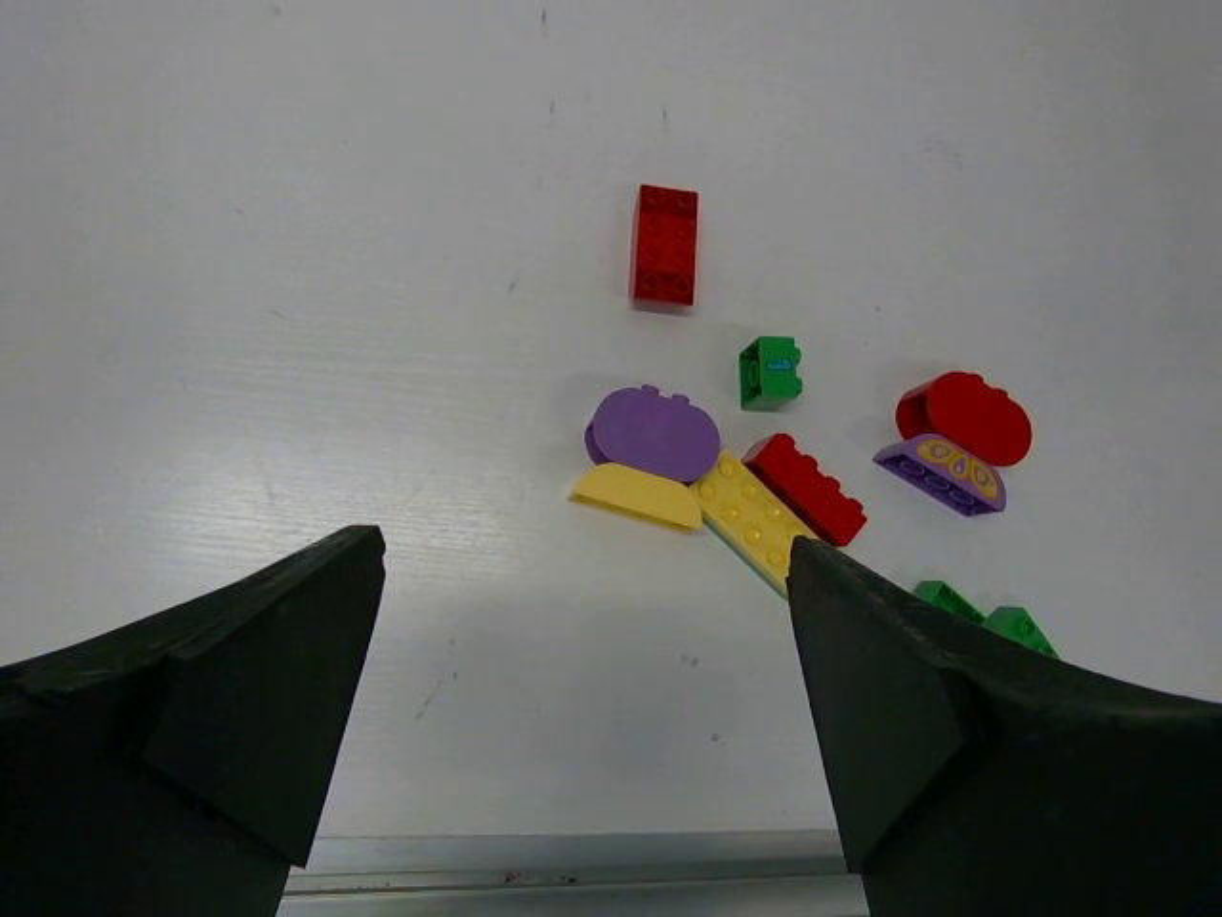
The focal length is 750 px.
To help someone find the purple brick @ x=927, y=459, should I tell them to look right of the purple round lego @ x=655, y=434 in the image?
yes

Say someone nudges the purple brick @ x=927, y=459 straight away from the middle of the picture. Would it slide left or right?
right

